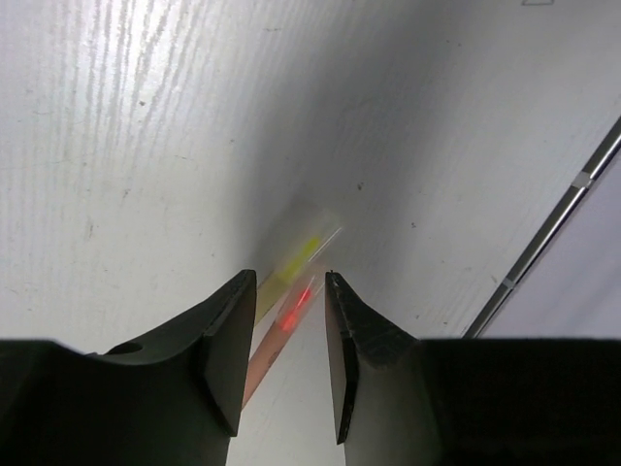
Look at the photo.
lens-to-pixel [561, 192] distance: 19 cm.
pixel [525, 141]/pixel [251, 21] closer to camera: Pixel [251, 21].
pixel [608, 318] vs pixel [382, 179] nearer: Pixel [382, 179].
